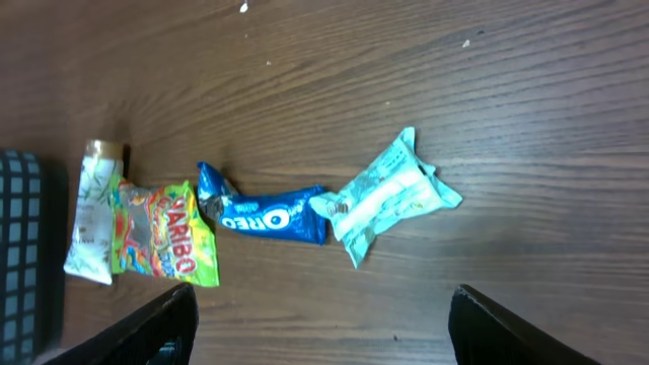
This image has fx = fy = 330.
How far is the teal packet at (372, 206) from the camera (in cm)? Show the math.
Real size ≈ 10.6 cm
Edge pixels: (335, 232), (432, 166)
Size in the image = √((432 - 335)² + (232 - 166)²) = 117 px
Distance = focal length × real size / size in the image = 330 × 10.6 / 117 = 29.9 cm
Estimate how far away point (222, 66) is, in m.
0.423
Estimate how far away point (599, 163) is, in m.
0.255
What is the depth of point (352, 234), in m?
0.295
